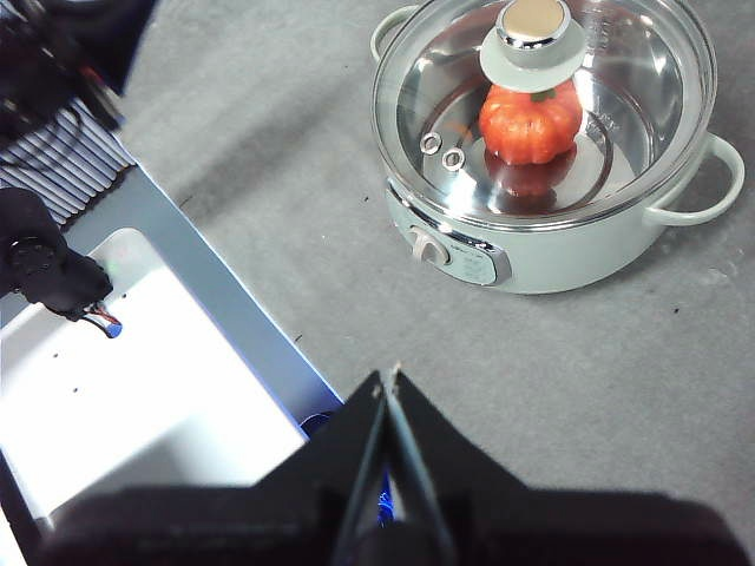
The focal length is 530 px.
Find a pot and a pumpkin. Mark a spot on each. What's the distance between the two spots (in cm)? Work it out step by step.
Pot: pixel (555, 252), depth ≈ 37.2 cm
Pumpkin: pixel (531, 124), depth ≈ 41.7 cm
Gap in the image plane ≈ 10.3 cm
Depth gap = 41.7 - 37.2 = 4.5 cm
Total distance = sqrt(gap in the image plane^2 + depth gap^2) = sqrt(10.3^2 + 4.5^2) = 11.2 cm
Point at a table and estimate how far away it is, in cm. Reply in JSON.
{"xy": [284, 177], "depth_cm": 58.1}
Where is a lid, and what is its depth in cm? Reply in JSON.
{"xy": [614, 106], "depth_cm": 45.4}
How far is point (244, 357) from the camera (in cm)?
51.4
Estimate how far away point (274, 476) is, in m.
0.082
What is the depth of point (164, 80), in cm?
68.2
